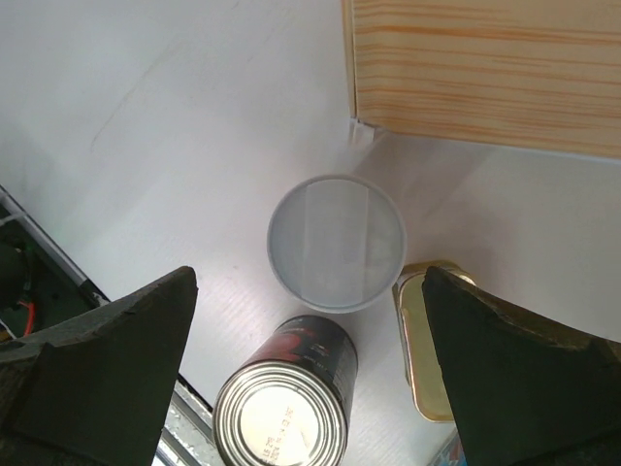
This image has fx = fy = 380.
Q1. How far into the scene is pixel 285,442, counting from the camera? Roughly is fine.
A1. About 8in

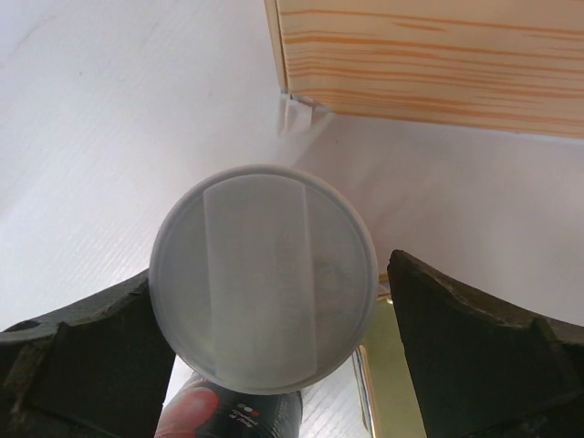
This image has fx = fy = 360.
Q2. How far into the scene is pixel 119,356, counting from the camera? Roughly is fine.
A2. About 3in

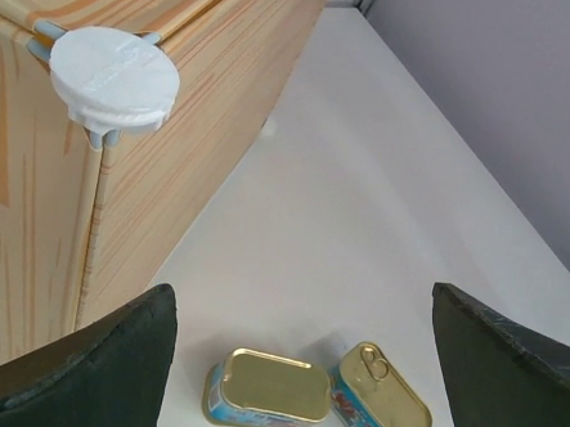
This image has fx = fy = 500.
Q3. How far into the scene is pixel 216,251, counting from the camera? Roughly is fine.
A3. About 20in

